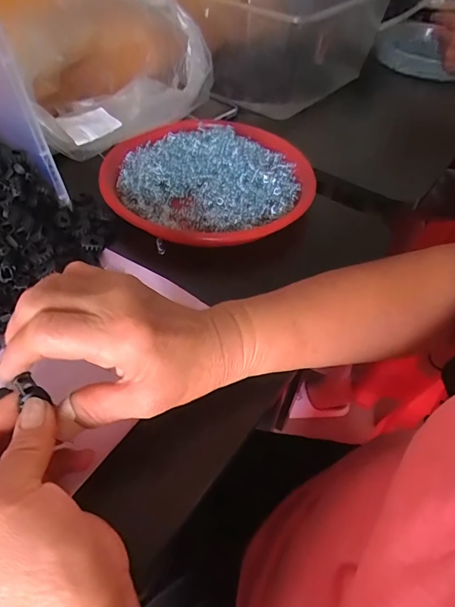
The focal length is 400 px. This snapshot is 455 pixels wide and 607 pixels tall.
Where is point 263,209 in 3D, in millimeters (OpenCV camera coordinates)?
(39, -101, 434)

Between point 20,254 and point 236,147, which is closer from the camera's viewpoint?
point 20,254

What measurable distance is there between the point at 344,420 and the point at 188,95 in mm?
875

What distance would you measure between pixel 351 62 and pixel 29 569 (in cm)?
80.6

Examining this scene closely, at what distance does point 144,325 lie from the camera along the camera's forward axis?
0.211 metres

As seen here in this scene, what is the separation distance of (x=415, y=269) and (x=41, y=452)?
0.280 m

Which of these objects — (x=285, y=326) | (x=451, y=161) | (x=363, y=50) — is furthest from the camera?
(x=451, y=161)

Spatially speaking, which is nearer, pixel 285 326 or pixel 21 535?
pixel 21 535

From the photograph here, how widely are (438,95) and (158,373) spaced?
0.818 metres

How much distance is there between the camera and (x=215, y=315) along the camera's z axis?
26.5 centimetres

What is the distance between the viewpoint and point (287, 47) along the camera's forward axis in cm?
52.8

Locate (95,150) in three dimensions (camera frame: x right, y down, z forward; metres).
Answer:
(-0.152, -0.177, 0.464)

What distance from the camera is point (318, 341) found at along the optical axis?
28.3cm

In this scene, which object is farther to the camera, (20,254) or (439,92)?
(439,92)

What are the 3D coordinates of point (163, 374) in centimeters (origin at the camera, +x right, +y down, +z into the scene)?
(-3.5, 3.9, 21.9)

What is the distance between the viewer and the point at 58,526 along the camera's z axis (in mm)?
177

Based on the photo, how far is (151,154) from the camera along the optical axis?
1.518 ft

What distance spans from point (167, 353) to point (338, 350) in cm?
13.6

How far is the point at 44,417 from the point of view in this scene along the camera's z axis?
0.712 feet

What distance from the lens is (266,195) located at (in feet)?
1.447

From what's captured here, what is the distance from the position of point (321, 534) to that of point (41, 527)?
7.87 inches

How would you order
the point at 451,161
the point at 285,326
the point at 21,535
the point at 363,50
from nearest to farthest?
the point at 21,535, the point at 285,326, the point at 363,50, the point at 451,161

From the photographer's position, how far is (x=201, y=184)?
1.460 ft
